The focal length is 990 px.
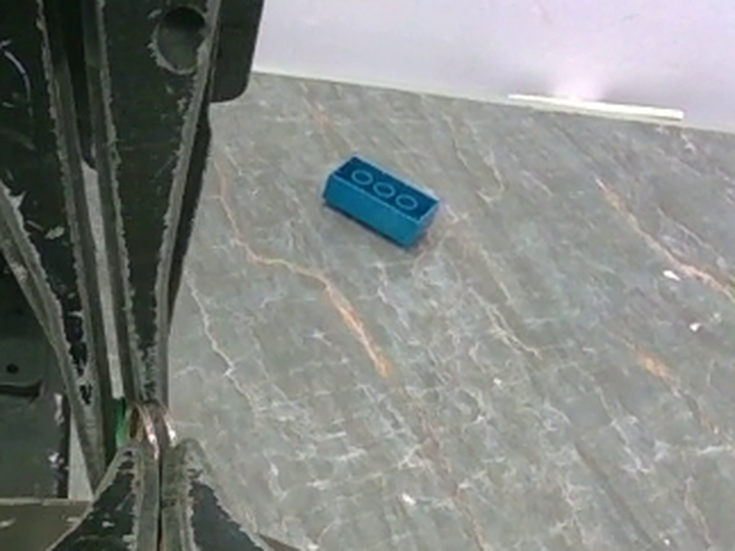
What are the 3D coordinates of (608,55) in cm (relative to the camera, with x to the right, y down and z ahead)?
(19.2, -17.9, 88.0)

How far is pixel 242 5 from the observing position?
0.179m

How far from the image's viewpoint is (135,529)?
0.100 metres

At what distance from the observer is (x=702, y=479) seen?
1.787ft

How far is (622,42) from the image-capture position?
34.39 inches

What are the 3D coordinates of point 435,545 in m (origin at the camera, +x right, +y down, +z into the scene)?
(0.030, 0.124, 0.459)

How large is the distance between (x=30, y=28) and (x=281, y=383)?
0.383m

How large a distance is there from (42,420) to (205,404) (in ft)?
0.269

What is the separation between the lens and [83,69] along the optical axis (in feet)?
0.469

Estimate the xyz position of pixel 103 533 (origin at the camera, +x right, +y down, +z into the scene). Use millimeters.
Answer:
(-27, 27, 98)

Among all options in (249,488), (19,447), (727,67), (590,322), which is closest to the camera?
(19,447)

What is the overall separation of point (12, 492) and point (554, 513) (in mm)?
260

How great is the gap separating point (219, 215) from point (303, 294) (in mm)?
77

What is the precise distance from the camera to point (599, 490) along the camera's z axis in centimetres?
51.6

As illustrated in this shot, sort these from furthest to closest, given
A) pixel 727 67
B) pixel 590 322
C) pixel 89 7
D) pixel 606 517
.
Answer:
pixel 727 67 → pixel 590 322 → pixel 606 517 → pixel 89 7

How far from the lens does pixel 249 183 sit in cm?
62.1

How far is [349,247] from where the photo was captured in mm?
604

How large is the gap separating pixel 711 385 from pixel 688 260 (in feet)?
0.384

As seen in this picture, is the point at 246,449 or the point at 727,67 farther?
the point at 727,67

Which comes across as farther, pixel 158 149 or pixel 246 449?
pixel 246 449

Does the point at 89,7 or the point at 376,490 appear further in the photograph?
the point at 376,490

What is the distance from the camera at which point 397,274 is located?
0.597m

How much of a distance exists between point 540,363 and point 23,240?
458mm
